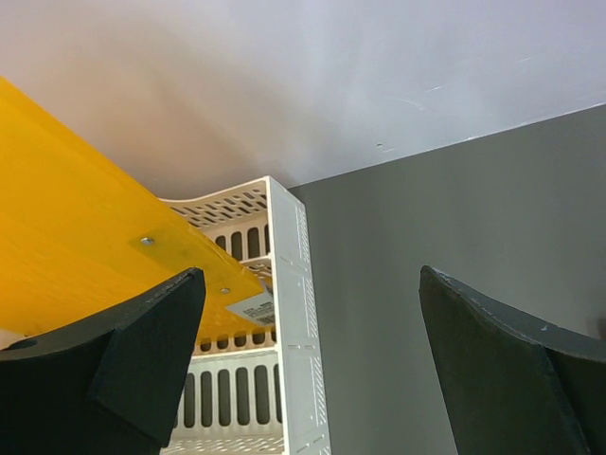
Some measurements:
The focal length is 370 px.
shallower of the surface at (579, 227) and the surface at (107, 211) = the surface at (107, 211)
nearer of the surface at (197, 85) and the surface at (458, 232) = the surface at (197, 85)
the surface at (525, 164) range from camera = 35.9 cm
